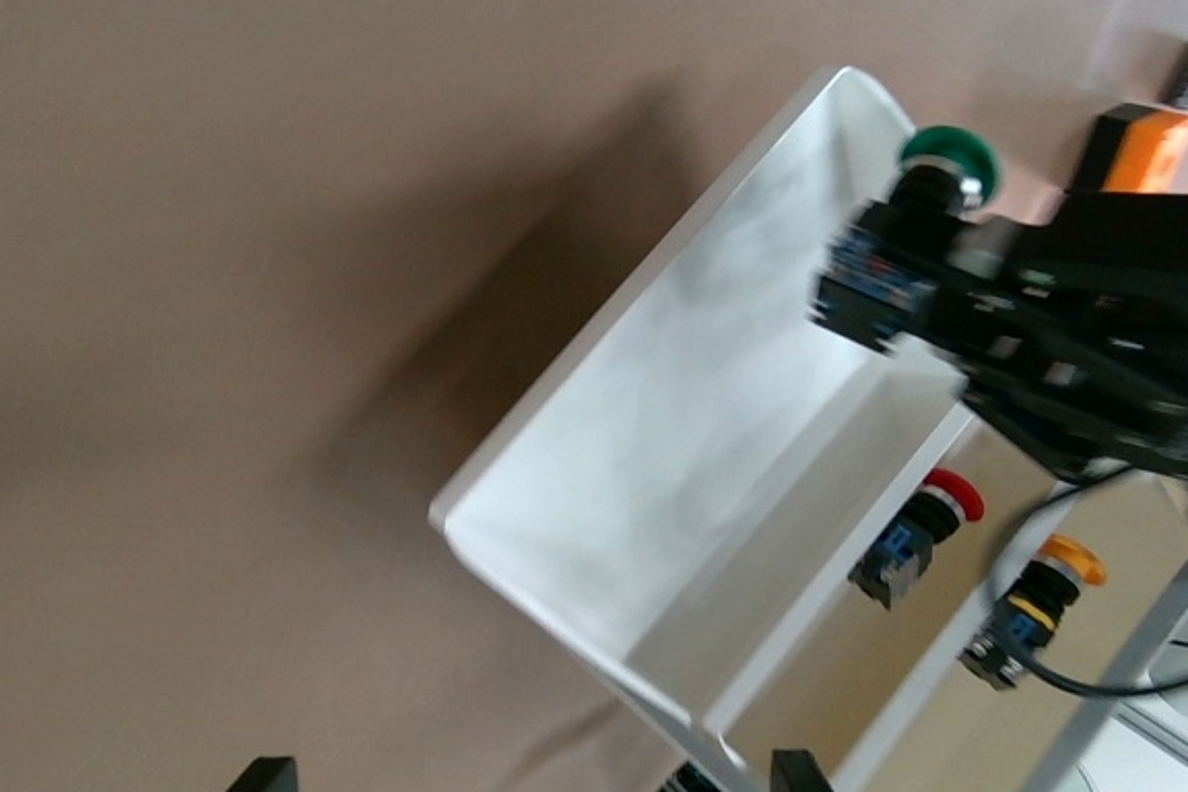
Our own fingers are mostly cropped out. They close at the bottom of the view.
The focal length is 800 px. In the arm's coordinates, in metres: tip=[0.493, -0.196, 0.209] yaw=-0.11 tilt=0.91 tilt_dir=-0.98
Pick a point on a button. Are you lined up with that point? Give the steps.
Button: pixel (945, 168)
Spot straight below the gripper: (179, 347)
Gap right in the picture ≈ 0.262 m
Gap up in the picture ≈ 0.033 m
Picture right, in the arm's axes = (cos(yaw), sin(yaw)) = (cos(-0.11), sin(-0.11)) = (0.994, -0.110)
Picture up, in the arm's axes = (-sin(yaw), cos(yaw)) = (0.110, 0.994)
Move = gap right * picture right + gap up * picture up = 0.262 * (0.994, -0.110) + 0.033 * (0.110, 0.994) = (0.264, 0.004) m
Goal = tip + move = (0.493, -0.196) + (0.264, 0.004) = (0.757, -0.192) m
Distance to move = sqrt(0.264^2 + 0.004^2) = 0.264 m
Lined up (within 0.02 m)? 0.264 >= 0.02, so no
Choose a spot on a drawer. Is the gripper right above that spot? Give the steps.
Drawer: pixel (689, 440)
Spot straight below the gripper: (179, 347)
Gap right in the picture ≈ 0.193 m
Gap up in the picture ≈ -0.103 m
Picture right, in the arm's axes = (cos(yaw), sin(yaw)) = (cos(-0.11), sin(-0.11)) = (0.994, -0.110)
Picture up, in the arm's axes = (-sin(yaw), cos(yaw)) = (0.110, 0.994)
Move = gap right * picture right + gap up * picture up = 0.193 * (0.994, -0.110) + (-0.103) * (0.110, 0.994) = (0.181, -0.124) m
Goal = tip + move = (0.493, -0.196) + (0.181, -0.124) = (0.674, -0.320) m
Distance to move = sqrt(0.181^2 + (-0.124)^2) = 0.219 m
Lined up (within 0.02 m)? 0.219 >= 0.02, so no
